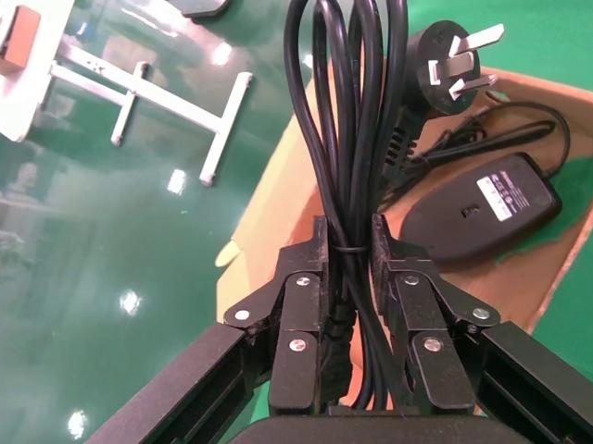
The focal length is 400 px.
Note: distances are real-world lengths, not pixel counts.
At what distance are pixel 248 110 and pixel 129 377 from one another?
1179 mm

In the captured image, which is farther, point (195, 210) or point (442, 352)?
point (195, 210)

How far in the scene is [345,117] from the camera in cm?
14.1

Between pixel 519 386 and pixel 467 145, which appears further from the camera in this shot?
pixel 467 145

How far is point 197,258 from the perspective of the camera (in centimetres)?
158.3

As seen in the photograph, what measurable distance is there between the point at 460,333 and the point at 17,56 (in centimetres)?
137.4

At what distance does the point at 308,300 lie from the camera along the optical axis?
4.39 inches

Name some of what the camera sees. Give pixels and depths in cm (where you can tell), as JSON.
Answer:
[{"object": "mouse", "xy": [482, 206], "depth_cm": 27.4}, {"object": "power cord", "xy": [351, 111]}]

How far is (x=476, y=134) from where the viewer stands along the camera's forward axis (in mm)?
299

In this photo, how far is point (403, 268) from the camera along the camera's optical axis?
12.6cm

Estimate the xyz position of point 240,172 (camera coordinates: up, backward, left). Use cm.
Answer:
(18.6, -154.1, 20.8)

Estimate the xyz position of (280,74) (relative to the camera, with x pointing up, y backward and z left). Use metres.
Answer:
(0.555, -1.528, 0.058)

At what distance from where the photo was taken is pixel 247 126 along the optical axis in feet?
5.157

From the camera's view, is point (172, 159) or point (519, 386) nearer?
point (519, 386)

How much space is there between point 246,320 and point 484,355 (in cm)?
6.2

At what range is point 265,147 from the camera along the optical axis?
149.2cm

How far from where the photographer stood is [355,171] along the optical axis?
14.5 centimetres

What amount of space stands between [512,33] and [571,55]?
0.159ft
